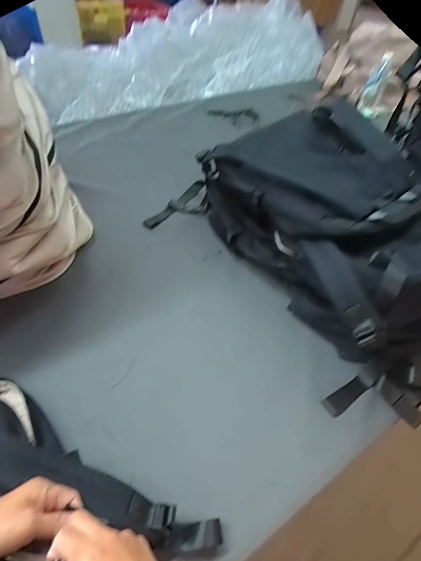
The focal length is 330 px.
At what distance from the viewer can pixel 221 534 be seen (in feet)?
1.326

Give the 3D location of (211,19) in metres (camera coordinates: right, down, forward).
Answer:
(0.004, -1.361, 1.705)

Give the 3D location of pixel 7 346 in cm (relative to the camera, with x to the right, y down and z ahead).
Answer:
(-37.1, 12.1, 59.8)

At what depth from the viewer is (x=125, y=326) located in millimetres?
629

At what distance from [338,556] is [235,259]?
1.026 m

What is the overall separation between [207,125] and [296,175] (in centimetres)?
60.9

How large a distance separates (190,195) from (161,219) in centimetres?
12.0

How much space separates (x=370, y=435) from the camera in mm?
501

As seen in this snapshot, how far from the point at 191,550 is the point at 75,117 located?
1714 millimetres

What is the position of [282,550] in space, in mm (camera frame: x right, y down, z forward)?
(226, 849, 1027)

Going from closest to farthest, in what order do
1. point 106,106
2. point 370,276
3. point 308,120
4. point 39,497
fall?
point 39,497, point 370,276, point 308,120, point 106,106

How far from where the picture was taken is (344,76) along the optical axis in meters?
1.443

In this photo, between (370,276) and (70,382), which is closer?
(370,276)

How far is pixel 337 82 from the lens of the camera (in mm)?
1437

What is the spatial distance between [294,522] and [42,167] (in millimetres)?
1226

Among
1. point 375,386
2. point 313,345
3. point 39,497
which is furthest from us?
point 313,345

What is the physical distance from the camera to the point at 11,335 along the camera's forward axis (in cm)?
61.8

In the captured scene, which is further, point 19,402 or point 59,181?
point 59,181

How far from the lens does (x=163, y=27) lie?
172.2cm

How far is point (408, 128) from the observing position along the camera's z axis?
0.901 meters

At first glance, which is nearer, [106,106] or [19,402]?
[19,402]

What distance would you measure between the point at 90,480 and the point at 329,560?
3.428 feet

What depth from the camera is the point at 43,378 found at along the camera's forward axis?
1.853 ft
